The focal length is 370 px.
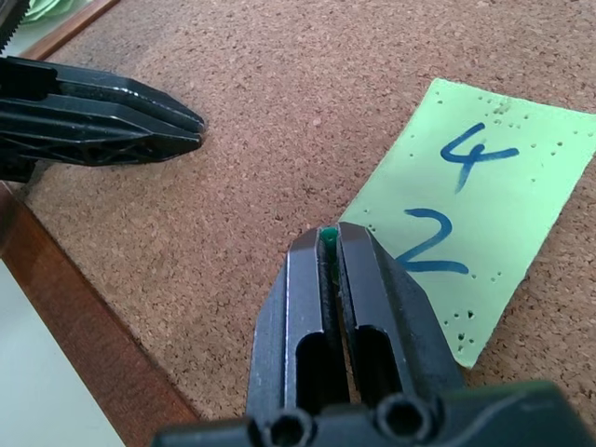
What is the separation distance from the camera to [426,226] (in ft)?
0.373

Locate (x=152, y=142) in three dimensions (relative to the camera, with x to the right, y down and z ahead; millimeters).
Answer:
(-54, -31, 141)

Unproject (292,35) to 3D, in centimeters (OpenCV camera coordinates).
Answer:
(0.0, -8.9, 17.3)

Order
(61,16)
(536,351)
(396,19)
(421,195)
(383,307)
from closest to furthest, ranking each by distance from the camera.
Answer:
1. (383,307)
2. (536,351)
3. (421,195)
4. (396,19)
5. (61,16)

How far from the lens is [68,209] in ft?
0.488

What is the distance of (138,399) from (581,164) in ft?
0.506

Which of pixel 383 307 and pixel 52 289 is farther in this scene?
pixel 52 289

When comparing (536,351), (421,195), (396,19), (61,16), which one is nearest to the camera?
(536,351)

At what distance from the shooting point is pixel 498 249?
0.349 feet

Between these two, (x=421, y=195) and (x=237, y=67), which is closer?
(x=421, y=195)

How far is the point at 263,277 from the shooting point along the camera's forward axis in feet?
0.382

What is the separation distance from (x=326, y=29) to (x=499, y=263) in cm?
13.0

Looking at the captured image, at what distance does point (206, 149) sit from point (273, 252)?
5.6 cm

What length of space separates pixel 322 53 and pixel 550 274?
0.409ft

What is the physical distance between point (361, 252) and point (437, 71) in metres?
0.104

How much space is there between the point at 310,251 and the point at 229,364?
0.046 m

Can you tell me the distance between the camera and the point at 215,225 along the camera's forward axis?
0.129m

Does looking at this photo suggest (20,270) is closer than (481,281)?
No

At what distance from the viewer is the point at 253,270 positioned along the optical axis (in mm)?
118

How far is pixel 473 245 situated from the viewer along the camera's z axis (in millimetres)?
108

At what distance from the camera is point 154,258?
0.128 meters

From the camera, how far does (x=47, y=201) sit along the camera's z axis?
154mm

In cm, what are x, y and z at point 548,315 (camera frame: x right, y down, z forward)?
(6.9, 2.5, 9.8)
